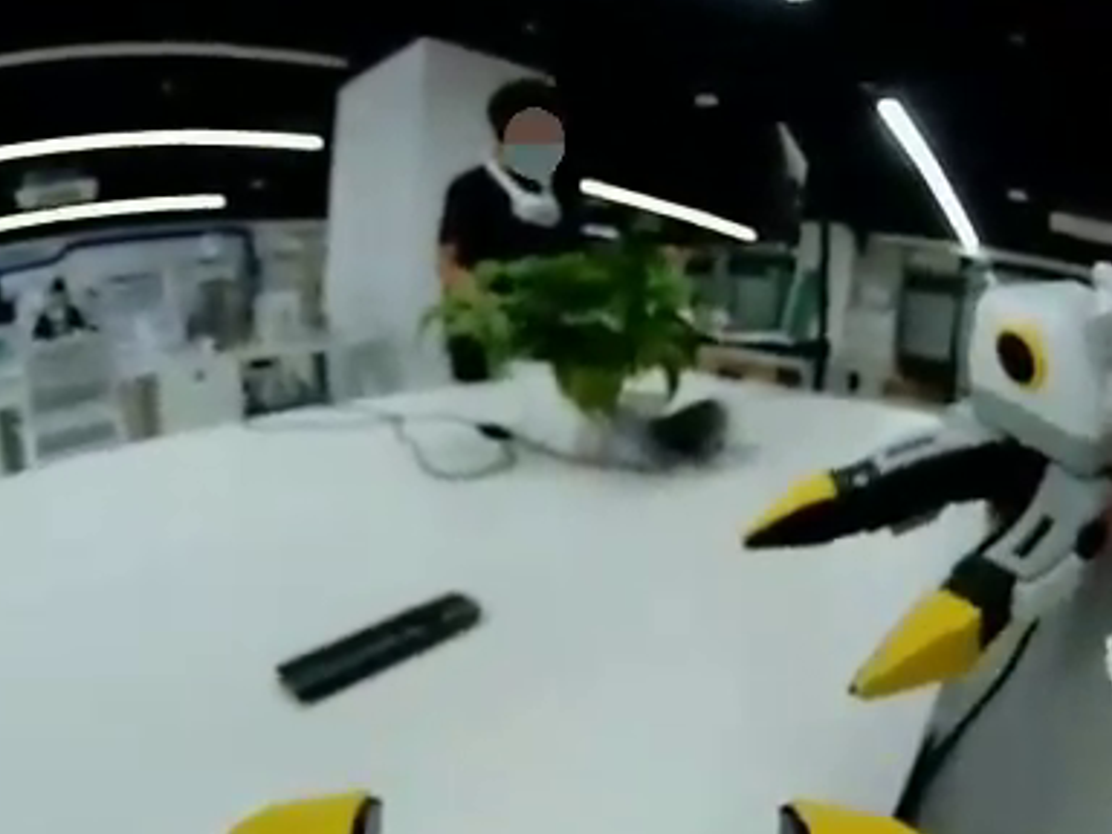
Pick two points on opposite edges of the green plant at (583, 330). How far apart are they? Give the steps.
Actual size ≈ 27.3 cm
Endpoints: (484, 353), (688, 307)
Size in the image = √((688 − 484)² + (353 − 307)²) = 209 px
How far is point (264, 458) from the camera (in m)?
0.795
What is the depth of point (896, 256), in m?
3.716
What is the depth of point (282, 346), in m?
2.895
